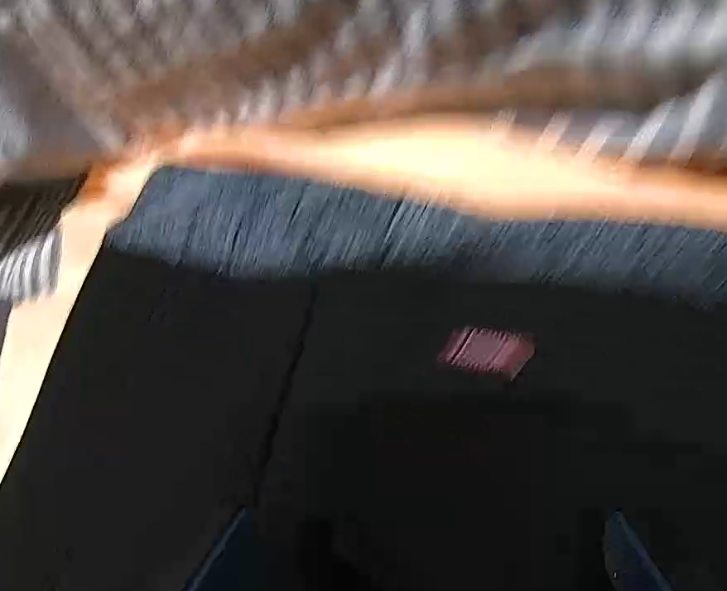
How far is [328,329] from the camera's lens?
0.537 feet

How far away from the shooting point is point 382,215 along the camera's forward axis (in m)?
0.17

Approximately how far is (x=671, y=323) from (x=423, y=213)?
8.8 centimetres

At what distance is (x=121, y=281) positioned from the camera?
0.19 metres

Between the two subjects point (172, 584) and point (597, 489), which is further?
point (597, 489)

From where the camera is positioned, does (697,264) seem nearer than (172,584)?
No

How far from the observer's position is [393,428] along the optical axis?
143mm

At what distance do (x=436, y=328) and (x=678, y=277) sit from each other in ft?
0.26

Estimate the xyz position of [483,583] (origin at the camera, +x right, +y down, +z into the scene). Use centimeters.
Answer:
(3.0, 7.4, 11.4)

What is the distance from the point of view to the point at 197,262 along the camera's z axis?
0.19m

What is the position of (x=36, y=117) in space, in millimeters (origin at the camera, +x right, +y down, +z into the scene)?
(-159, -90, 199)

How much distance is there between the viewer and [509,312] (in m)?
0.15

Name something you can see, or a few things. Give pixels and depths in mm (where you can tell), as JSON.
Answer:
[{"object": "light wooden table", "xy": [425, 154]}, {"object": "small red label", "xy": [487, 351], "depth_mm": 147}]

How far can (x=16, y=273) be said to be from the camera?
0.741ft

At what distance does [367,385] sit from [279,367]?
3.0cm

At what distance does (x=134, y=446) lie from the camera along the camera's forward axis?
16.1 centimetres

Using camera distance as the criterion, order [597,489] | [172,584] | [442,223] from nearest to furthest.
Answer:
[172,584]
[597,489]
[442,223]

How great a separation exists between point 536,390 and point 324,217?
0.303 feet
